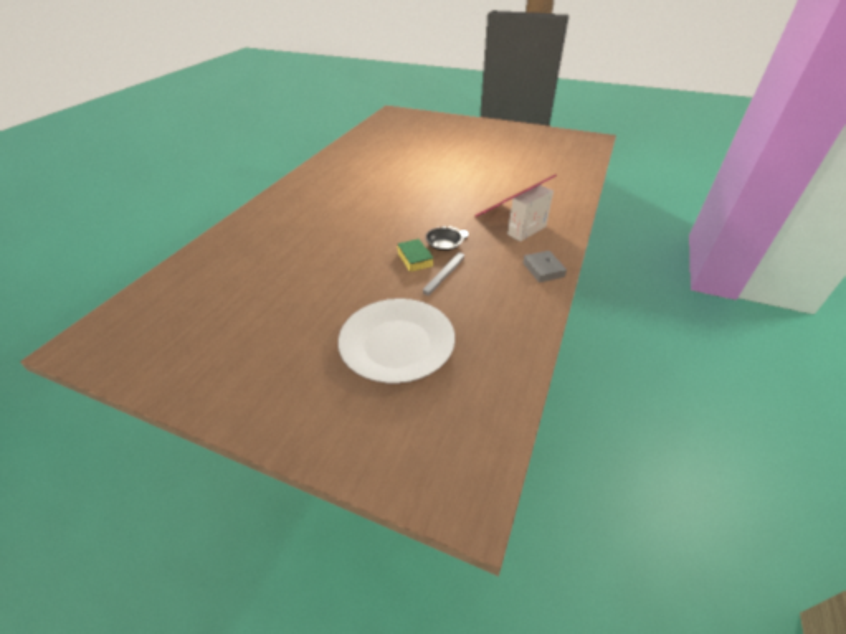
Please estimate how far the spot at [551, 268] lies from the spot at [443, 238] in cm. 30
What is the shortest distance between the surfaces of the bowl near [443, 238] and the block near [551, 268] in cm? 16
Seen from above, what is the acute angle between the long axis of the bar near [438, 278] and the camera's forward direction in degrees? 33
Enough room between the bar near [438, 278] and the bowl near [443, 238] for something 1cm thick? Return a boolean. True
